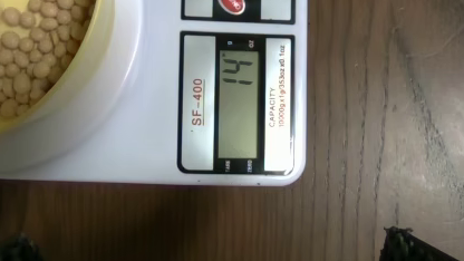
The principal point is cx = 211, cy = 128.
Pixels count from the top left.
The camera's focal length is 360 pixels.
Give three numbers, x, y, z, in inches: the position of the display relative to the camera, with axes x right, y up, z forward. (0.5, -0.1, 6.8)
